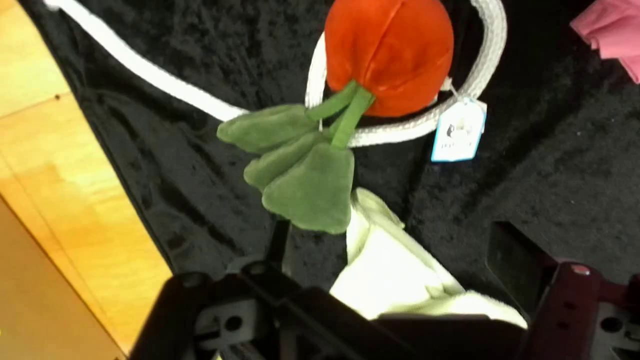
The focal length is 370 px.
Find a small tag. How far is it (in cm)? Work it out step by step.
Location: (459, 131)
Edges: (454, 161), (466, 97)
Size in the image = √((466 - 454)² + (161 - 97)²) = 65 px
Real size ≈ 5.0 cm
Depth = focal length · real size / size in the image = 370 · 5.0 / 65 = 28.5 cm
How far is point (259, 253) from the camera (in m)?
0.352
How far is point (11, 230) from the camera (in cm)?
39.4
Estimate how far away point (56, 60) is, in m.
0.316
